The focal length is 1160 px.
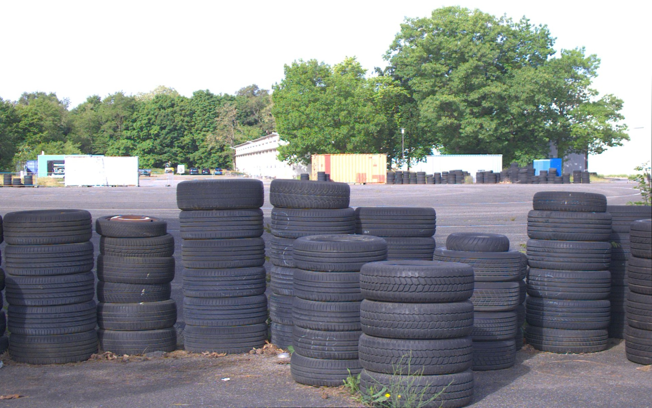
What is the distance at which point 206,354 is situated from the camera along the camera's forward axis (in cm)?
877

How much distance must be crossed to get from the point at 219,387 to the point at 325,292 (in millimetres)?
986

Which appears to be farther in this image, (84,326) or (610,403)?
(84,326)

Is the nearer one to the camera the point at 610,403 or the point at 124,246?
the point at 610,403

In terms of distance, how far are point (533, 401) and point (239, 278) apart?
2.52 meters

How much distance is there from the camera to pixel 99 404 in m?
7.24

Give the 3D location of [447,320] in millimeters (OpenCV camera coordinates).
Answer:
(702, 679, 6592)

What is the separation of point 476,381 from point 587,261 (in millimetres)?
2392

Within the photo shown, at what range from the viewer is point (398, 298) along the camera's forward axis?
21.8 feet

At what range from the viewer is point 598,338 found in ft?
28.4

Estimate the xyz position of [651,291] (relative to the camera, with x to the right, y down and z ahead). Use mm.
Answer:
(2296, 638, 8146)

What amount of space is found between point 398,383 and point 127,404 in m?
1.84

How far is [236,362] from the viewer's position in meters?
8.64

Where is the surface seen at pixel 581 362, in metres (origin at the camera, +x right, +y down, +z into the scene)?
(1.91, 1.20, 8.63)

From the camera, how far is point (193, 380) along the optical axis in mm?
7980

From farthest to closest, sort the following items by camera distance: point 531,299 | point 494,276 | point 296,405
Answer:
1. point 531,299
2. point 494,276
3. point 296,405

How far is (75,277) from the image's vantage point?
27.8 ft

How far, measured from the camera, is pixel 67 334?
8458mm

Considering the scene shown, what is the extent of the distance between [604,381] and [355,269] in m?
2.01

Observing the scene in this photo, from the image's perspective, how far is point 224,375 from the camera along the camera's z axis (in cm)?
812

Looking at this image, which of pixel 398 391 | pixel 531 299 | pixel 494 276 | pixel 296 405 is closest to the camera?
pixel 398 391

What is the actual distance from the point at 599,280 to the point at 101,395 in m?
3.77
